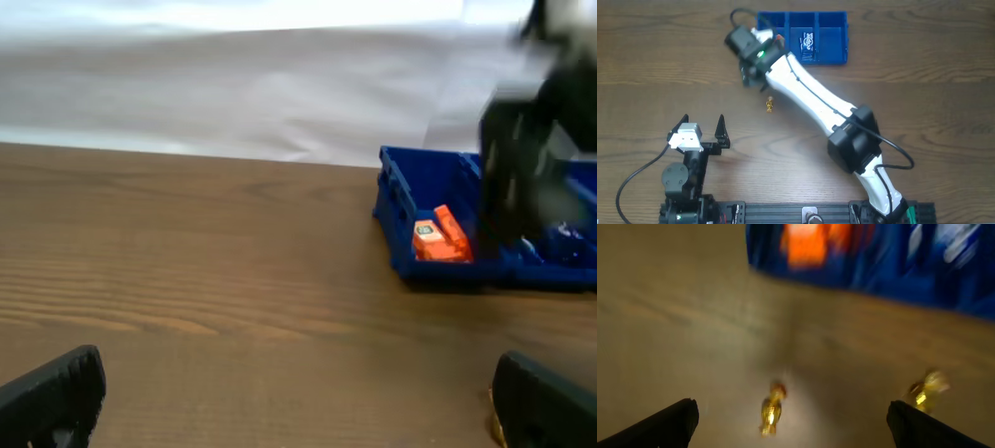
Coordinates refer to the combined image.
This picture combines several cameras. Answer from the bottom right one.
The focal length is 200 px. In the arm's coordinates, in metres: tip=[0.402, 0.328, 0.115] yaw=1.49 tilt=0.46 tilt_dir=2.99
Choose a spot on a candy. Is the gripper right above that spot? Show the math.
Candy: at (771, 409)
Going straight down, the gripper lands at: (792, 361)
Error right in the picture: about -0.021 m
Error up in the picture: about -0.051 m
Picture right, in the arm's axes = (cos(yaw), sin(yaw)) = (cos(1.49), sin(1.49)) = (0.081, 0.997)
Picture up, in the arm's axes = (-sin(yaw), cos(yaw)) = (-0.997, 0.081)
Move = error right * picture right + error up * picture up = -0.021 * (0.081, 0.997) + (-0.051) * (-0.997, 0.081) = (0.049, -0.025) m
Target = tip + move = (0.402, 0.328) + (0.049, -0.025) = (0.451, 0.303) m
Length of the move = sqrt(0.049^2 + (-0.025)^2) = 0.055 m
Lined up (within 0.02 m)? 0.055 >= 0.02, so no
